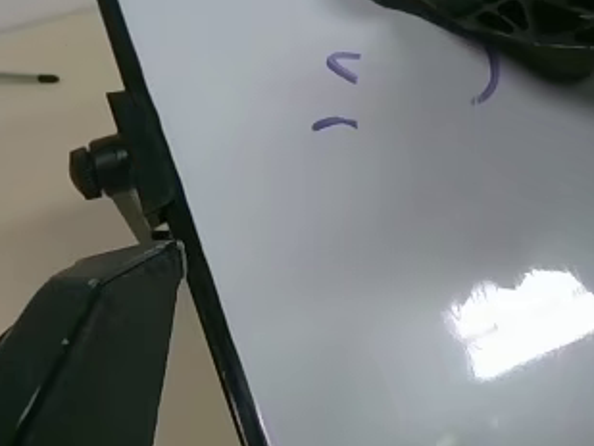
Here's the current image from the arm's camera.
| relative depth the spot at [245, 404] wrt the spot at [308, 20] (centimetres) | -3.2 |
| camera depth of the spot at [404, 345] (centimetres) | 16.9 |
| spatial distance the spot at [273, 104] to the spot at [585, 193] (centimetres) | 8.1 |
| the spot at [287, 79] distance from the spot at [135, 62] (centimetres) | 3.9 |
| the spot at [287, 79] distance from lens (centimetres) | 19.2 |
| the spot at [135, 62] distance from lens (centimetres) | 19.4 |
